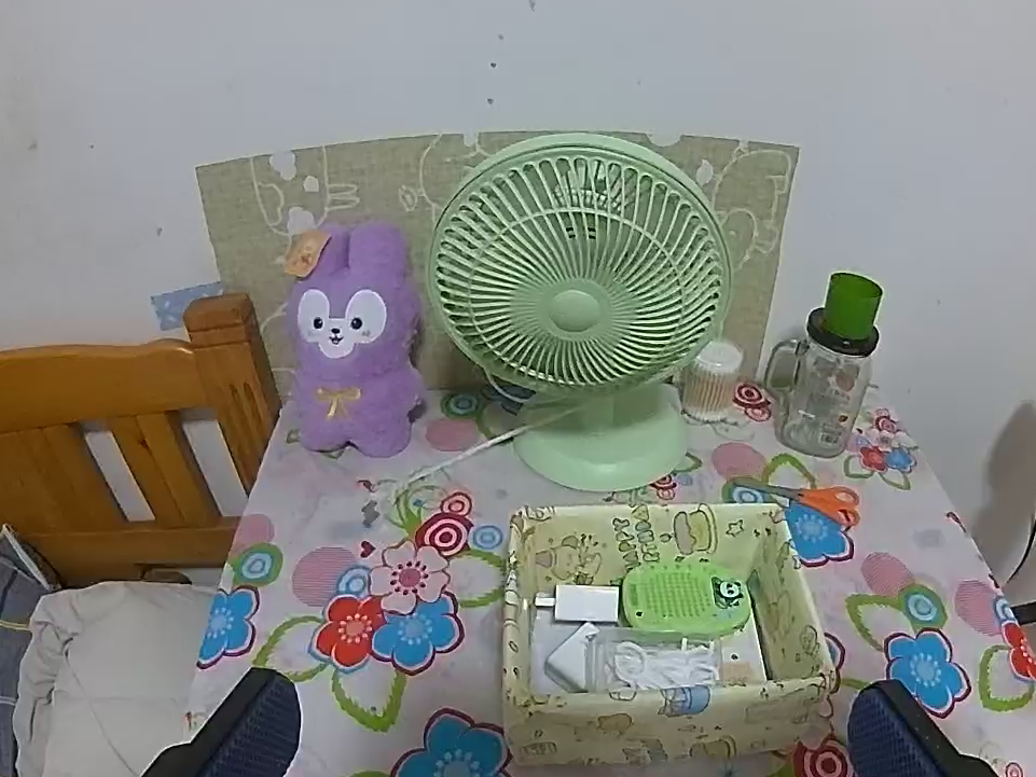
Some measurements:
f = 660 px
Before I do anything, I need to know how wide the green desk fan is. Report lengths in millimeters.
213 millimetres
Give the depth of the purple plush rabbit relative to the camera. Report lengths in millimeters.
583 millimetres
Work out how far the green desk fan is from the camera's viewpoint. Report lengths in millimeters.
416 millimetres
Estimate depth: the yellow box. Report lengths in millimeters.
478 millimetres
